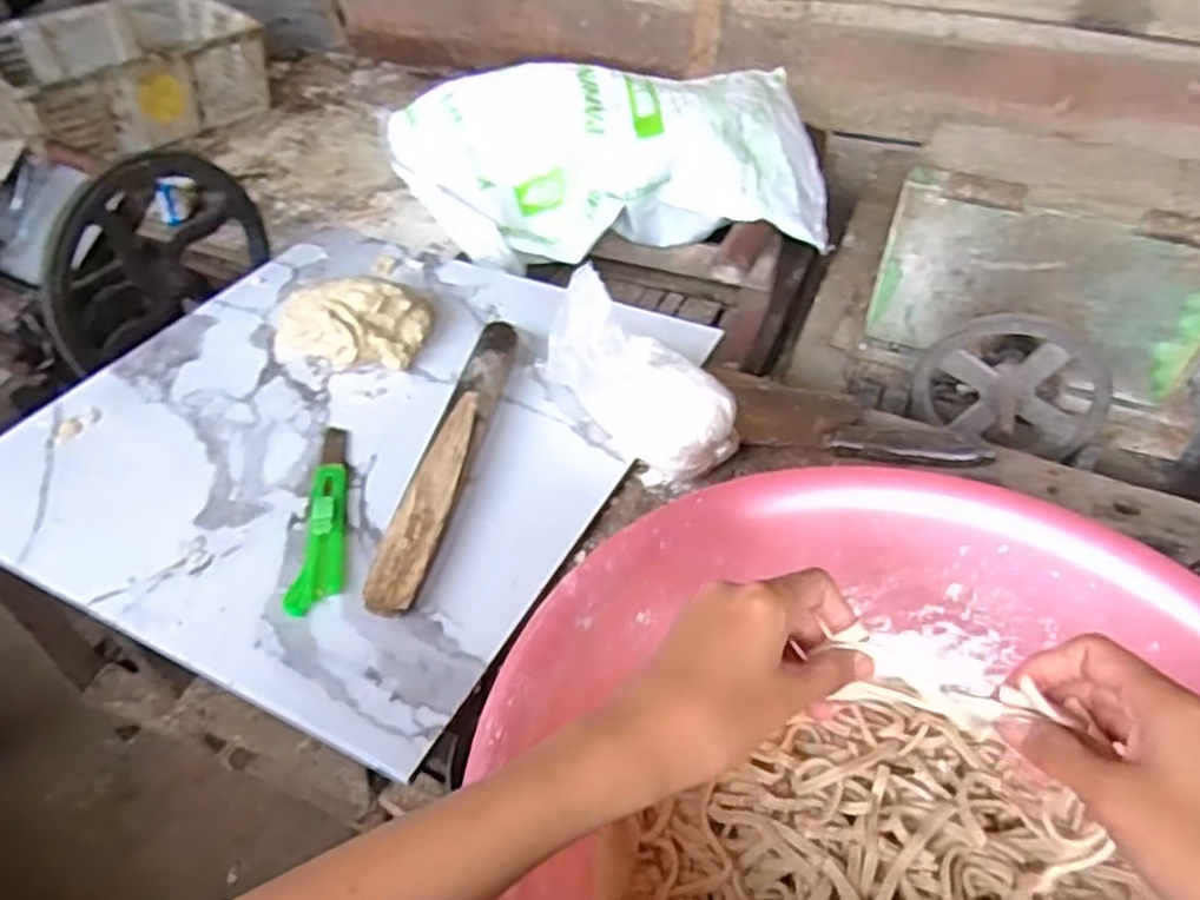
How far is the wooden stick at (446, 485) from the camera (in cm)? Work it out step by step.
Opposite edges: (509, 325), (378, 614)
Real size across the view ≈ 24.9 cm
Size in the image = √((509 - 378)² + (614 - 325)²) = 317 px
Focal length ≈ 830 px
Distance = focal length · real size / size in the image = 830 · 24.9 / 317 = 65.2 cm
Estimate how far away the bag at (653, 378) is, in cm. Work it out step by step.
Opposite edges: (564, 291), (730, 456)
Real size across the view ≈ 18.8 cm
Size in the image = √((730 - 564)² + (456 - 291)²) = 234 px
Distance = focal length · real size / size in the image = 830 · 18.8 / 234 = 66.7 cm
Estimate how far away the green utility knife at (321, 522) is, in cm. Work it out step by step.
Opposite edges: (343, 429), (296, 617)
Real size across the view ≈ 14.8 cm
Size in the image = √((343 - 296)² + (617 - 429)²) = 194 px
Distance = focal length · real size / size in the image = 830 · 14.8 / 194 = 63.3 cm
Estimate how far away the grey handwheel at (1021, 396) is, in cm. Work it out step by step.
Opposite edges: (919, 357), (1109, 410)
Real size across the view ≈ 21.7 cm
Size in the image = √((1109 - 919)² + (410 - 357)²) = 197 px
Distance = focal length · real size / size in the image = 830 · 21.7 / 197 = 91.4 cm
